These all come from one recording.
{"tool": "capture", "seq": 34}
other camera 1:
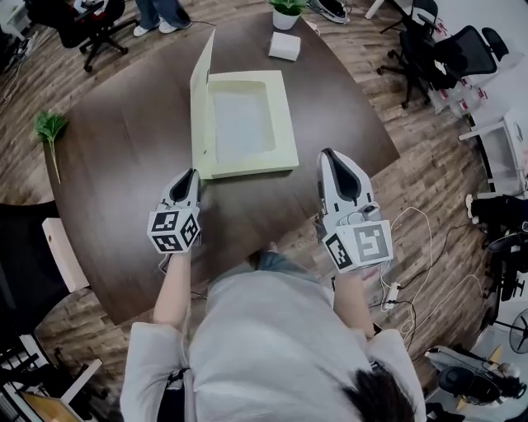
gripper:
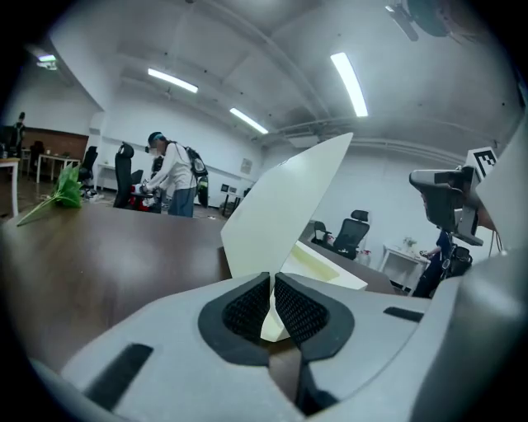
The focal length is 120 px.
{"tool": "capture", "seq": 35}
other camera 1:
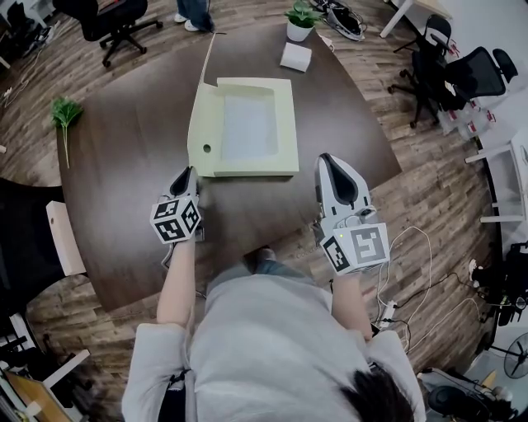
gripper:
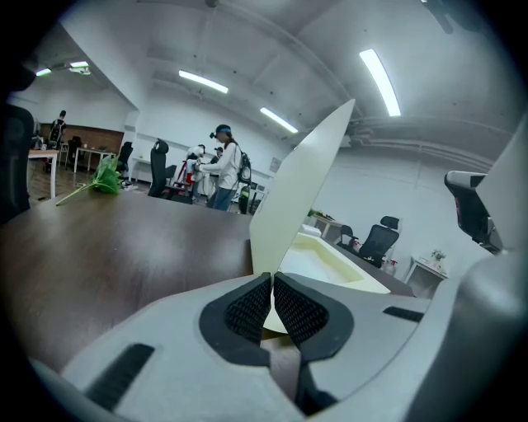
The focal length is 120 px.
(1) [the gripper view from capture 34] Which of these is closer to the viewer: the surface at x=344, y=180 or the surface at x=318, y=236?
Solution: Should be the surface at x=318, y=236.
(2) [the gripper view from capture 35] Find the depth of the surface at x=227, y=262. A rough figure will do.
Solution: It's roughly 0.3 m from the lens.
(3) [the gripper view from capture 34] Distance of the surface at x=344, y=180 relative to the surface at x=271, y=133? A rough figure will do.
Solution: Somewhere around 2.8 m.
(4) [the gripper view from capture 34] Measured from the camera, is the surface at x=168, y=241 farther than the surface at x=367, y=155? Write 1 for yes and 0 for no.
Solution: 0
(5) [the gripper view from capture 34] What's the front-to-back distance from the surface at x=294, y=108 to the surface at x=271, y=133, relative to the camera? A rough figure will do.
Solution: I'd say 1.2 m.
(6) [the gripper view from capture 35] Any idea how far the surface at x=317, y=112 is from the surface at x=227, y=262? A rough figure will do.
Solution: Best guess: 3.9 m.
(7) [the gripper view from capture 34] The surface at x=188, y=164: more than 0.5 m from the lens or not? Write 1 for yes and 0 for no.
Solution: 1
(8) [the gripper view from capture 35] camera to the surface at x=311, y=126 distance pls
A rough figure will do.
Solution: Somewhere near 3.4 m.
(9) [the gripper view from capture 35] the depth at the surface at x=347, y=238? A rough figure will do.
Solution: Around 2.1 m.
